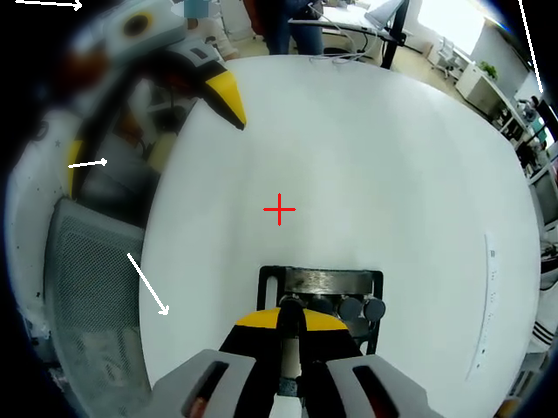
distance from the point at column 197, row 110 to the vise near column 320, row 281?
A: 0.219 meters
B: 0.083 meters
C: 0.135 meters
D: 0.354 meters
D: 0.354 meters
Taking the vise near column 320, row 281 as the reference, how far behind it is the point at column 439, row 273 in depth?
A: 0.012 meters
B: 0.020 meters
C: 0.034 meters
C: 0.034 meters
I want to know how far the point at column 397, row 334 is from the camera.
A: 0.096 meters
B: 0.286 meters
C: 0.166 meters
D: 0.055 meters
C: 0.166 meters
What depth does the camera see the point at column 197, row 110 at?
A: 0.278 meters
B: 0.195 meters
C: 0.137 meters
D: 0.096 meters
A: 0.278 meters
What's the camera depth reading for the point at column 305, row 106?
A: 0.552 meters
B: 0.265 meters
B: 0.265 meters
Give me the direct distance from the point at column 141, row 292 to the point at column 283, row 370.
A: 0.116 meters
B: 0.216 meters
B: 0.216 meters
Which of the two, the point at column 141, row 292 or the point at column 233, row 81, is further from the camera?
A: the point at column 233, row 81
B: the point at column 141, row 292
B: the point at column 141, row 292
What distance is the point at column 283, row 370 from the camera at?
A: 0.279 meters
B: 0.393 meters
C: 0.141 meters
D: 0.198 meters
C: 0.141 meters
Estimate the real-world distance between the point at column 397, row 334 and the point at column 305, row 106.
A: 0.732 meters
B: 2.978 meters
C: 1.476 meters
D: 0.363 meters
D: 0.363 meters
